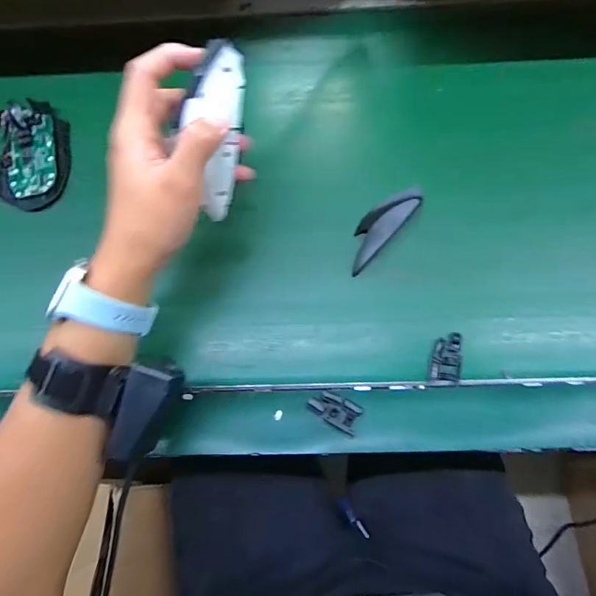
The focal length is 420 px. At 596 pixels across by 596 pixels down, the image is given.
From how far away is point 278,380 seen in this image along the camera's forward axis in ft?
1.185

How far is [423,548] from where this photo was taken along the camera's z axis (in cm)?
43.5

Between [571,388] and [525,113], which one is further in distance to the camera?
[525,113]

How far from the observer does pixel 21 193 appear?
402 mm

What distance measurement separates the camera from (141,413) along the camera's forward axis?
27.9 cm

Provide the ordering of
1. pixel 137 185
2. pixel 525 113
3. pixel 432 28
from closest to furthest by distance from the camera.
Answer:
1. pixel 137 185
2. pixel 525 113
3. pixel 432 28

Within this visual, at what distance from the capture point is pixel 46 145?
16.46 inches

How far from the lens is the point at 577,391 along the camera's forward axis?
1.139 feet

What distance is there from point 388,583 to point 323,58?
25.89 inches

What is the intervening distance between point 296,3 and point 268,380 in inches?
16.66

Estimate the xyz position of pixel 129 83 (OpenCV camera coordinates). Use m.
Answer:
(-0.107, -0.136, 0.269)

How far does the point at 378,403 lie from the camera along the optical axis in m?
0.343

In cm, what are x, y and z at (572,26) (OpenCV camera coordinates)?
(39.2, -38.8, 60.7)

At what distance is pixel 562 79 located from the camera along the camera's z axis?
1.617ft

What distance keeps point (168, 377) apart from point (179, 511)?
0.285 m

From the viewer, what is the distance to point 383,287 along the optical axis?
46.6 centimetres

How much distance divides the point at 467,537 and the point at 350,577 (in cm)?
12.6

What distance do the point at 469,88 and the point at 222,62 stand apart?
15.08 inches

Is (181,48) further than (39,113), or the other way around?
(39,113)

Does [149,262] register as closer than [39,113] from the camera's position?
Yes

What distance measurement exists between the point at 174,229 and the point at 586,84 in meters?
0.498

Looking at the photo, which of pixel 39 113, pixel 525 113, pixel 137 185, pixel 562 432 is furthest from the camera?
pixel 525 113

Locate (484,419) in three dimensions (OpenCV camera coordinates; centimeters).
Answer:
(15.0, 9.7, 34.2)
